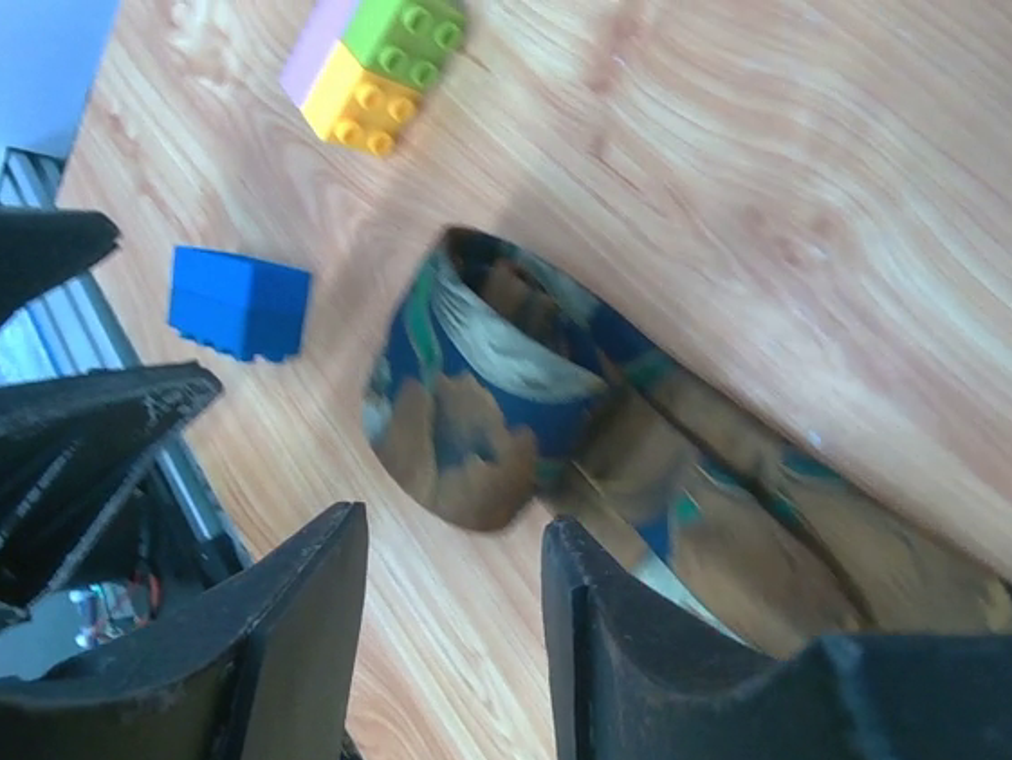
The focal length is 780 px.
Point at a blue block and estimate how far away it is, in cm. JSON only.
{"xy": [237, 293], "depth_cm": 33.1}
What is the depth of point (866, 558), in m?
0.200
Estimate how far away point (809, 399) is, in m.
0.214
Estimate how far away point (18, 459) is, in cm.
19.0
